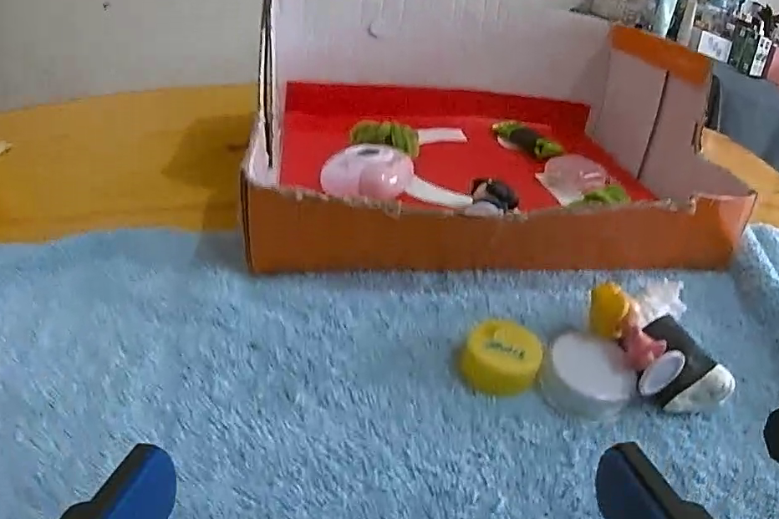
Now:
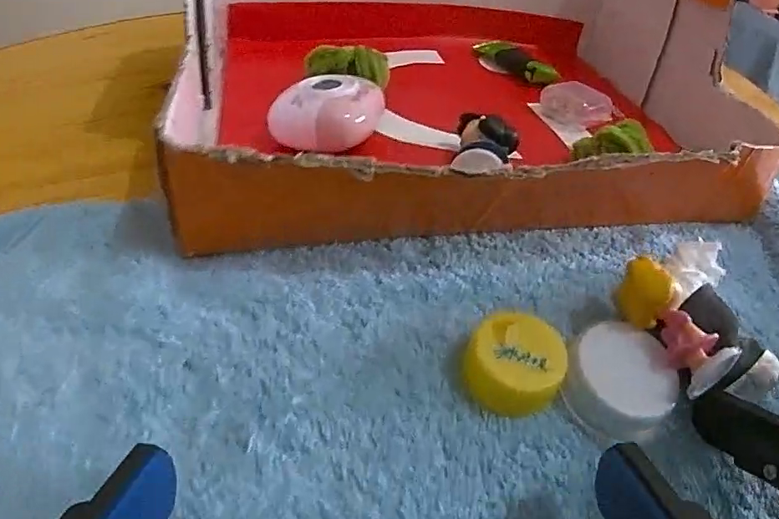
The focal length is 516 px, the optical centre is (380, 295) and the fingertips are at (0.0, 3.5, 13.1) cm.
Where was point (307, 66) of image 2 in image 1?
[351, 137]
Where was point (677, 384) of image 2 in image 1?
[634, 382]
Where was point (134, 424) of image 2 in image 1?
[208, 382]
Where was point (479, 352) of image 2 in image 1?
[472, 344]
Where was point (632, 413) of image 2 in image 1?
[591, 396]
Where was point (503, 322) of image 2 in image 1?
[493, 326]
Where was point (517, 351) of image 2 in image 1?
[502, 345]
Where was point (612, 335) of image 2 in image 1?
[582, 343]
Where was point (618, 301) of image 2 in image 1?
[591, 321]
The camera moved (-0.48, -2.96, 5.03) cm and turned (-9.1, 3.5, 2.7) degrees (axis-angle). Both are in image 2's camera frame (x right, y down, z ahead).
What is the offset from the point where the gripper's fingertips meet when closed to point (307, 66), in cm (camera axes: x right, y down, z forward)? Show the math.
Same point in image 1: (351, 137)
Lens distortion: too large to triangulate
Depth by eye ≈ 24.6 cm
Right of the camera ≈ -3.8 cm
Down from the camera ≈ -11.9 cm
From the fingertips = (right, down, depth) - fingertips = (-3.8, -11.9, 24.6) - (0.0, 3.5, 13.1) = (-3.8, -15.4, 11.5) cm
Between the fingers? no
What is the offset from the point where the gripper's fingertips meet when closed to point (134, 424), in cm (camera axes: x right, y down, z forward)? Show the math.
Same point in image 1: (208, 382)
Lens distortion: significant, but it mostly cancels in the depth
Without the rotation = (208, 382) rotated by (9.1, -3.5, -2.7) degrees = (178, 309)
Disparity in y = 309 - 424 = -115 px
Pixels from centre = 309 - 295 = 14 px
Depth = (focal length × move down - pixels from centre × move ahead) / disparity = (516 × (-2.96) - 14 × 5.03) / (-115) = (-1527.36 - 70.42) / (-115) = -1597.78 / (-115) = 13.9 cm
Right of the camera ≈ -7.4 cm
Down from the camera ≈ 3.9 cm
From the fingertips = (right, down, depth) - fingertips = (-7.4, 3.9, 13.9) - (0.0, 3.5, 13.1) = (-7.4, 0.4, 0.8) cm
Between the fingers? no
